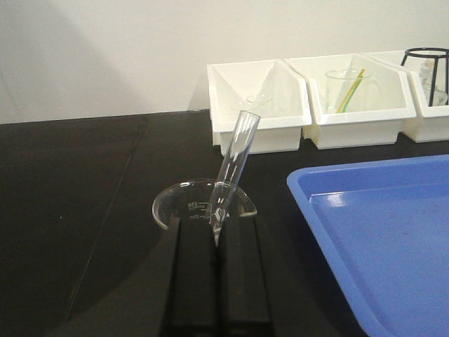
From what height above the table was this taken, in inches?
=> 10.0
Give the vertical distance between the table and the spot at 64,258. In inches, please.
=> 0.0
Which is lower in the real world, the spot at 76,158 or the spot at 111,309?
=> spot at 76,158
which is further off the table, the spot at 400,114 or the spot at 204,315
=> spot at 204,315
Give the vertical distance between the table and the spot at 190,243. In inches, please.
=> 7.5
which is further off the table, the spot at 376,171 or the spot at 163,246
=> spot at 163,246
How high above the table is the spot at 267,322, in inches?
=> 7.7
